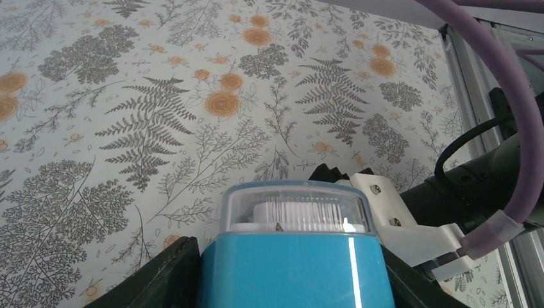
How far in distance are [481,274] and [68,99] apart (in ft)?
1.545

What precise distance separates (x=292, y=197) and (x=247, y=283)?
0.96 inches

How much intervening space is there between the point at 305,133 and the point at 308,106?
0.044 m

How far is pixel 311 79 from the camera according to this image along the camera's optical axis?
0.383 metres

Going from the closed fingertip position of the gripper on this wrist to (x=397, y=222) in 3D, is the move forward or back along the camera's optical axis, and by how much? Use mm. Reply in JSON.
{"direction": "forward", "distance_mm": 43}

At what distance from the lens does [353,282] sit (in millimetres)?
64

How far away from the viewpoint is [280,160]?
0.306 m

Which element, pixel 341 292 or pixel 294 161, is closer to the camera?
pixel 341 292

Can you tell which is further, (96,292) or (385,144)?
(385,144)

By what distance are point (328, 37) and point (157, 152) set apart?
31.8 centimetres

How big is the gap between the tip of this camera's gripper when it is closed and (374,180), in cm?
8.5

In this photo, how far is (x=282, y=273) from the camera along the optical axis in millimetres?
64

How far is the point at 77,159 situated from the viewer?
27.4 cm

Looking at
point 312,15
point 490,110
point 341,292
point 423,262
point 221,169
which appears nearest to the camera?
point 341,292

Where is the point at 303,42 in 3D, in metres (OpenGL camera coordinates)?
(0.047, 0.172, -0.429)

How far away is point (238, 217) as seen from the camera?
0.073 meters

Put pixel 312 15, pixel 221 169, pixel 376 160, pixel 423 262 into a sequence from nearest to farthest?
pixel 423 262 → pixel 221 169 → pixel 376 160 → pixel 312 15

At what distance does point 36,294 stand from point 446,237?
0.282 metres

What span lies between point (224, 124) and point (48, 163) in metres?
0.177

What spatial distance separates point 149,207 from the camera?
0.258m

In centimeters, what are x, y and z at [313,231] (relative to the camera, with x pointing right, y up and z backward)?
(1.0, -2.0, -7.0)

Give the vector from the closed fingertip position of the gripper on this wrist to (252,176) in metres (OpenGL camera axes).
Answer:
(-0.023, 0.011, -0.195)

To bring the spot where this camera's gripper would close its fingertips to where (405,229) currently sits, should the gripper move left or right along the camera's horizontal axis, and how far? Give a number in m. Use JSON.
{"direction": "right", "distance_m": 0.061}

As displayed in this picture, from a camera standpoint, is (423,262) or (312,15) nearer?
(423,262)

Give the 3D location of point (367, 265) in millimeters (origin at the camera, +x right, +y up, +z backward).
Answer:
(23, -27, -67)

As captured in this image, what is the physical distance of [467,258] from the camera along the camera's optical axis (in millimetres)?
128

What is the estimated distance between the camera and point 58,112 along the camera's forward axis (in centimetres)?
30.1
